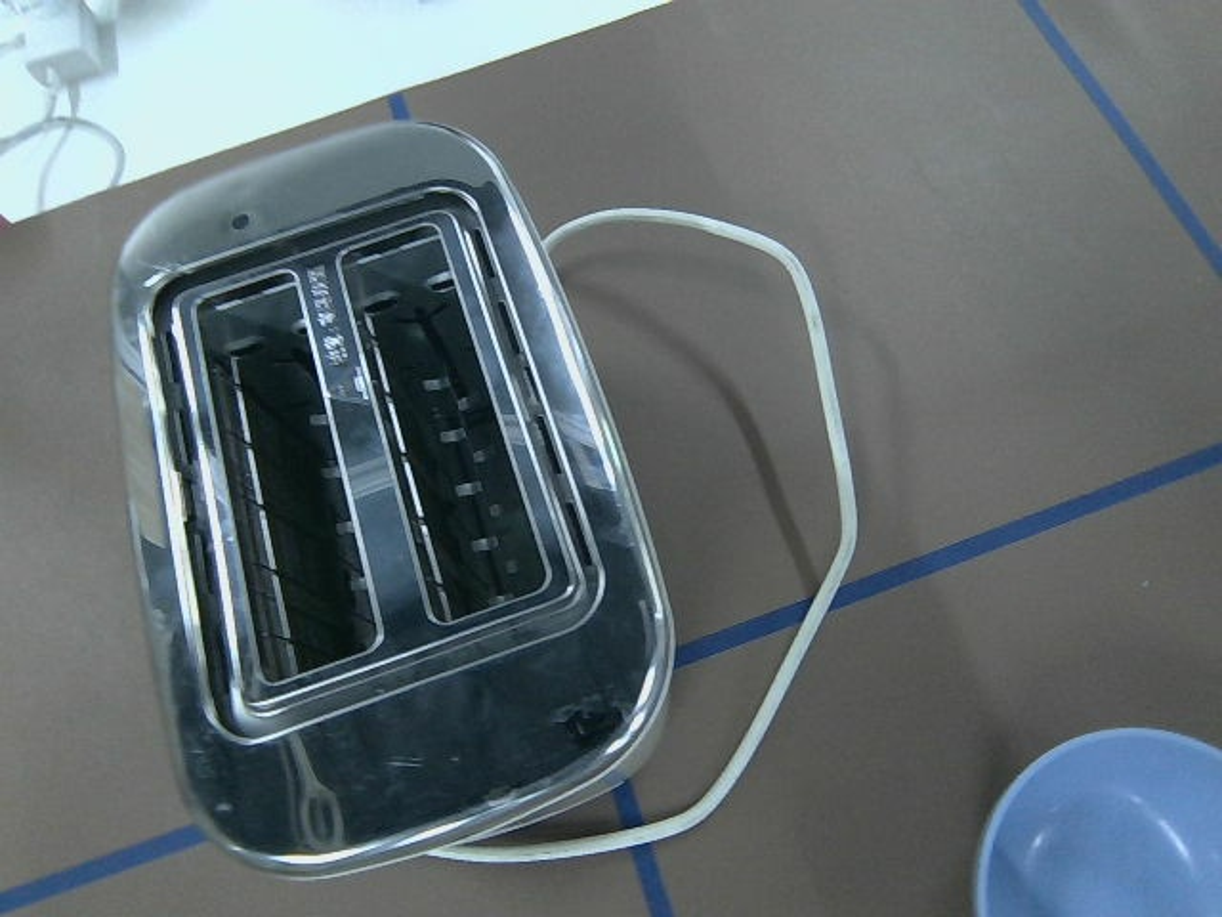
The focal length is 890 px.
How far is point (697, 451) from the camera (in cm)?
47.5
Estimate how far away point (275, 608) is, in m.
0.291
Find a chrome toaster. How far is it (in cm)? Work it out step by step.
Position in the image: (409, 616)
Edges: (137, 555), (615, 436)
Size in pixels = √((615 − 137)² + (555 − 436)²) = 493 px
Actual size ≈ 15.8 cm
Depth = focal length × actual size / size in pixels = 890 × 15.8 / 493 = 28.5 cm
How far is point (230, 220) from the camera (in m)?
0.325
